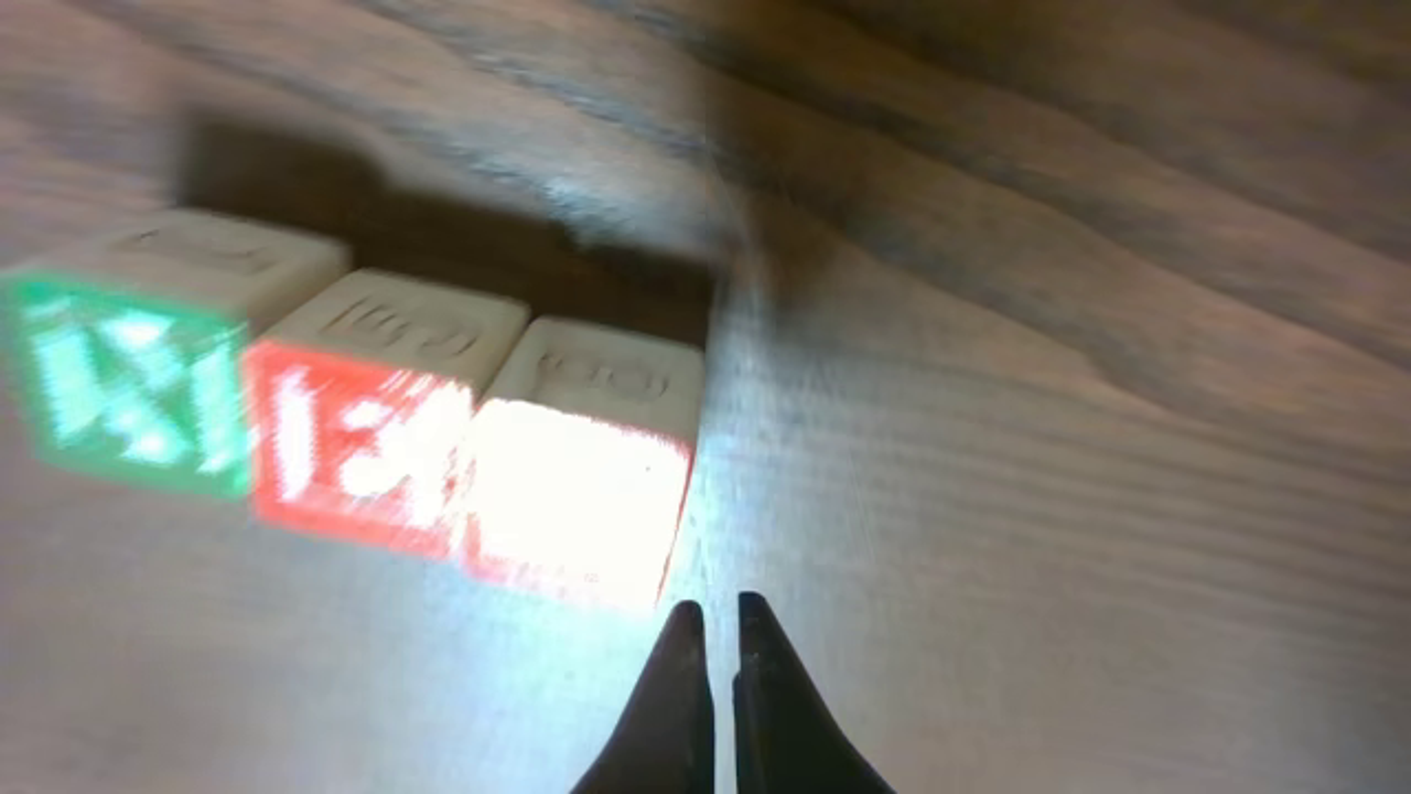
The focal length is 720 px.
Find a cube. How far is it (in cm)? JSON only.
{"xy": [139, 305], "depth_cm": 9.0}
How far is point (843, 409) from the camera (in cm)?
12.6
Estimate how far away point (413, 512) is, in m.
0.10
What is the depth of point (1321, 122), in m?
0.10
